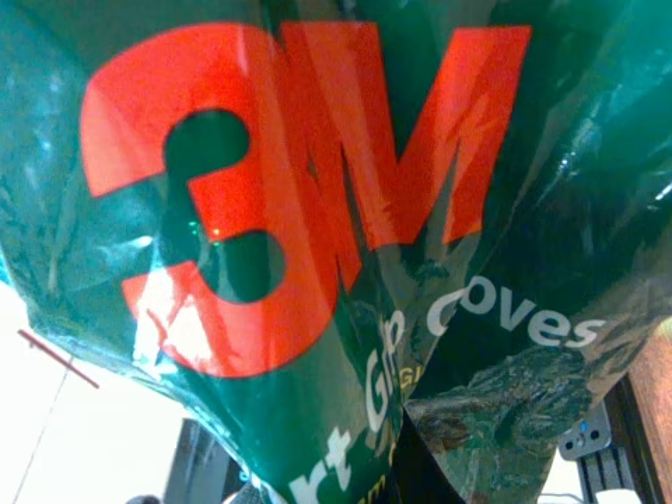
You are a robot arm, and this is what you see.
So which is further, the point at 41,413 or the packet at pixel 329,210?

The point at 41,413.

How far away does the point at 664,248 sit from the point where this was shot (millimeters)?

~77 mm.

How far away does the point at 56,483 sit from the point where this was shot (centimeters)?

~210.7 cm.

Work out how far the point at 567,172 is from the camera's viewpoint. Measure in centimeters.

~7.3 cm.

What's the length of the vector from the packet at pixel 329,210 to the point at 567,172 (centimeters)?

~4.2 cm.

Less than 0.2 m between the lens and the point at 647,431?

Nope.

